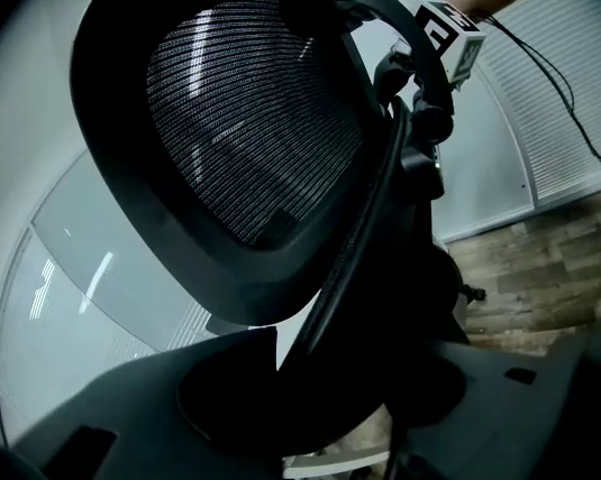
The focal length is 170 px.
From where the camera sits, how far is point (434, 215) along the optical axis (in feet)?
2.84

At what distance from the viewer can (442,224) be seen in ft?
2.88

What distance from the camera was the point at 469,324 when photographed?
0.55 metres

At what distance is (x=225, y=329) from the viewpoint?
31.87 inches

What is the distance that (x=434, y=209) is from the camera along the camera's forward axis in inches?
32.76

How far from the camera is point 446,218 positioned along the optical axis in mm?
828

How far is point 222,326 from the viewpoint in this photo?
80.6 cm

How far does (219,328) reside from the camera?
0.80 metres
